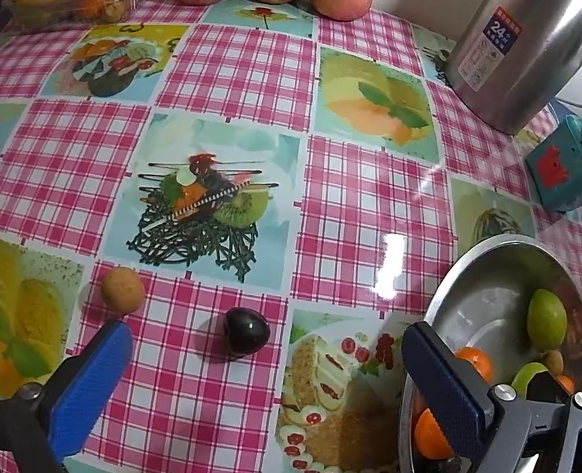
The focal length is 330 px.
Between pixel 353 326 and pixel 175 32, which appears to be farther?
pixel 175 32

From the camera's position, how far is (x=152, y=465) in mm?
142

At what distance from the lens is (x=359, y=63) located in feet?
0.939

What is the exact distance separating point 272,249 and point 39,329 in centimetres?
16.2

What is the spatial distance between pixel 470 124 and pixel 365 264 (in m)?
0.211

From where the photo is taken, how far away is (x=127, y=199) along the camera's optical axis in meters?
0.196

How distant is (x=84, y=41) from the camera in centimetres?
23.9

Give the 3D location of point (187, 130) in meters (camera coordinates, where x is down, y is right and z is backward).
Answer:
(-0.078, -0.075, -0.222)

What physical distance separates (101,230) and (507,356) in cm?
31.8

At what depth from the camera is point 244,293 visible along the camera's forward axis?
0.627ft

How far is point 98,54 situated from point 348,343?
325 mm

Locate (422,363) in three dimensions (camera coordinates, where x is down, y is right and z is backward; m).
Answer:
(0.042, 0.044, -0.096)

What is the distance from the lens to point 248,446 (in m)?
0.159

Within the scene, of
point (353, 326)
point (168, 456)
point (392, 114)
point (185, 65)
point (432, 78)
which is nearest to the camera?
point (168, 456)

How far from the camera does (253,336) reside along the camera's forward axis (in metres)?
0.166

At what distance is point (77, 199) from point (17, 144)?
9.3cm

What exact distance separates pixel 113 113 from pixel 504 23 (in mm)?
366

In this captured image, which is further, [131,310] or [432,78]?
[432,78]

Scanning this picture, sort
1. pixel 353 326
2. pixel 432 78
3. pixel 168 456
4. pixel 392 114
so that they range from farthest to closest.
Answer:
pixel 432 78
pixel 392 114
pixel 353 326
pixel 168 456

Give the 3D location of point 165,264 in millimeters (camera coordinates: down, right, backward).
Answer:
(17, -76, -187)

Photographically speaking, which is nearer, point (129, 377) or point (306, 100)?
point (129, 377)

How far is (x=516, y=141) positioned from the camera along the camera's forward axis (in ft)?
1.012

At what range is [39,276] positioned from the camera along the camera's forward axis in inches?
6.48
